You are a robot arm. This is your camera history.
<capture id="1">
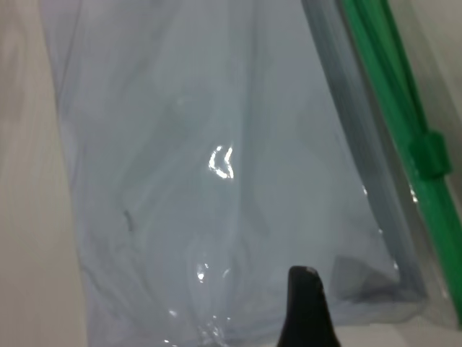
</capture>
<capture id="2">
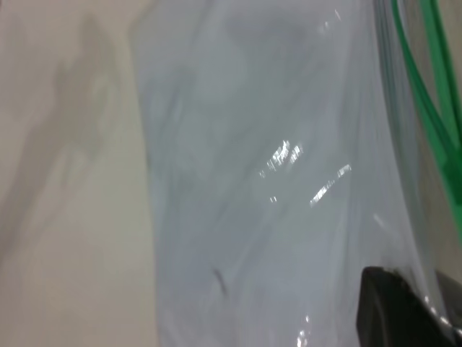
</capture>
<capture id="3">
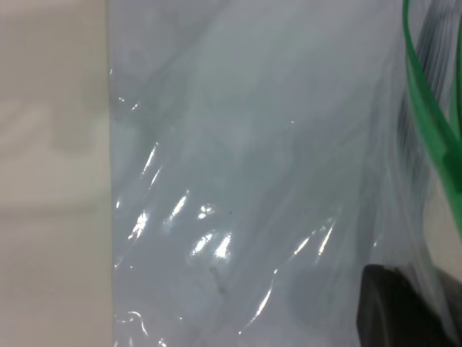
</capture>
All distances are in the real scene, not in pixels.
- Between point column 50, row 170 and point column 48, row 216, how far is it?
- 3 centimetres.
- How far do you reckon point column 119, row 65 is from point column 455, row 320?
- 22 centimetres.
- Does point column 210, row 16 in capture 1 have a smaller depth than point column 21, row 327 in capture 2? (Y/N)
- Y.
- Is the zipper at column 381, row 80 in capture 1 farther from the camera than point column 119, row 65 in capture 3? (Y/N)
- N.
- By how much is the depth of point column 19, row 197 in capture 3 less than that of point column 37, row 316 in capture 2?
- 14 centimetres.
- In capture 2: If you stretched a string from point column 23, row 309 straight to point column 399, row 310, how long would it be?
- 40 centimetres.
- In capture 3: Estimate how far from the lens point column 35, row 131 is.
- 27 centimetres.
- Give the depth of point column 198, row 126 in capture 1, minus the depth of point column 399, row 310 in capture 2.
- 11 centimetres.
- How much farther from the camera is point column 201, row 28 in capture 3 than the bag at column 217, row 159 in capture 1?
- 7 centimetres.
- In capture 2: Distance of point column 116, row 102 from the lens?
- 37 centimetres.
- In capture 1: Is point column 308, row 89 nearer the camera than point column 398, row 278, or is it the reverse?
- Point column 398, row 278.
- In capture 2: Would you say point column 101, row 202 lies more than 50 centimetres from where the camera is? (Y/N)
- N.
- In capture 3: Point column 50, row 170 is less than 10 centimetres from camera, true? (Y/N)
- N.
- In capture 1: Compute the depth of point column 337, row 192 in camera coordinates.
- 16 centimetres.
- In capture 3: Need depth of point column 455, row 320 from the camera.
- 11 centimetres.
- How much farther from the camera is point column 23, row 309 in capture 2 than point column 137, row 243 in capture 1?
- 17 centimetres.
